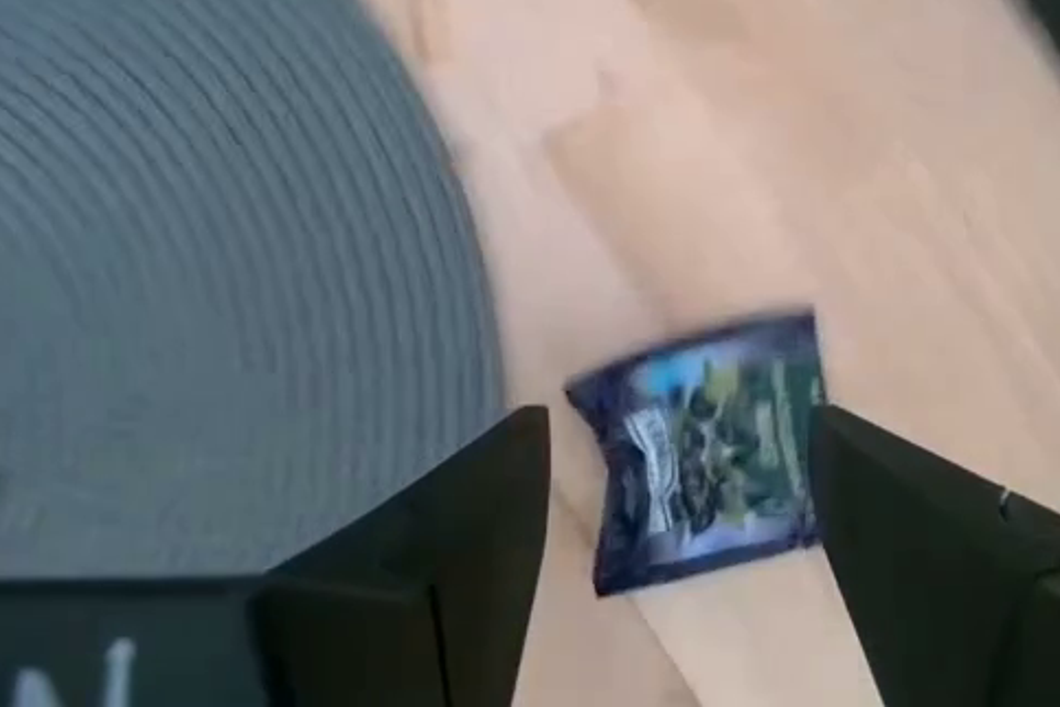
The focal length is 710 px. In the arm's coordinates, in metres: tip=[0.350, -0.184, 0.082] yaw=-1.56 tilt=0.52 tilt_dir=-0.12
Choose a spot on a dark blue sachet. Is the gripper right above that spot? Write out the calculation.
Dark blue sachet: at (709, 475)
Where the gripper would land: (639, 442)
Error right in the picture ≈ 0.020 m
Error up in the picture ≈ -0.008 m
Picture right, in the arm's axes = (cos(yaw), sin(yaw)) = (cos(-1.56), sin(-1.56)) = (0.011, -1.000)
Picture up, in the arm's axes = (-sin(yaw), cos(yaw)) = (1.000, 0.011)
Move = error right · picture right + error up · picture up = 0.020 · (0.011, -1.000) + (-0.008) · (1.000, 0.011) = (-0.008, -0.020) m
New position = tip + move = (0.350, -0.184) + (-0.008, -0.020) = (0.342, -0.204) m
Distance to move = √((-0.008)² + (-0.020)²) = 0.022 m
Lined up (within 0.02 m)? 0.022 ≥ 0.02, so no
